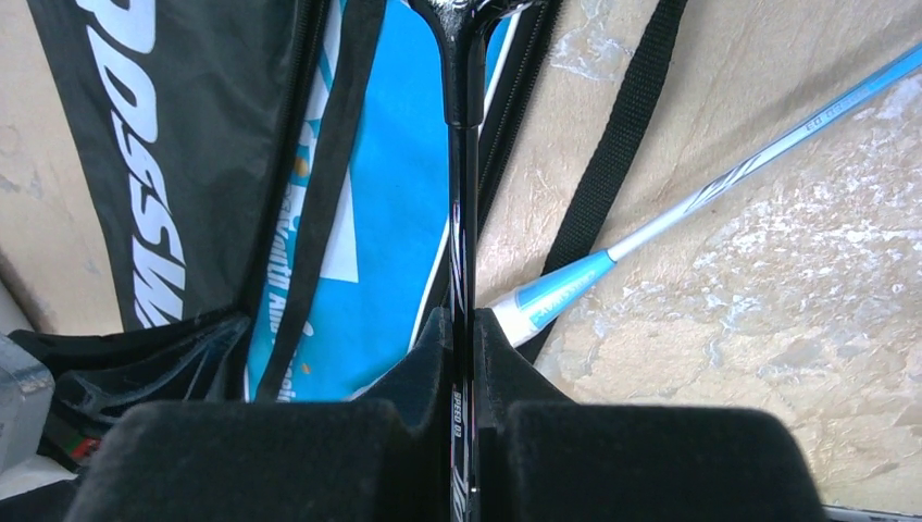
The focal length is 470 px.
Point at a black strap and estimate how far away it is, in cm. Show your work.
Position in the image: (645, 76)
Endpoints: (603, 132), (638, 147)
Size in the image = √((638 − 603)² + (147 − 132)²) = 38 px
True size ≈ 1.6 cm
Distance = focal length × true size ÷ size in the image = 470 × 1.6 ÷ 38 = 19.8 cm
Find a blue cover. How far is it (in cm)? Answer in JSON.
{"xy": [385, 245], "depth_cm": 25.9}
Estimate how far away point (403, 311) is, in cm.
27.5
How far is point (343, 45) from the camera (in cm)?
21.7
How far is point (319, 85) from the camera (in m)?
0.230
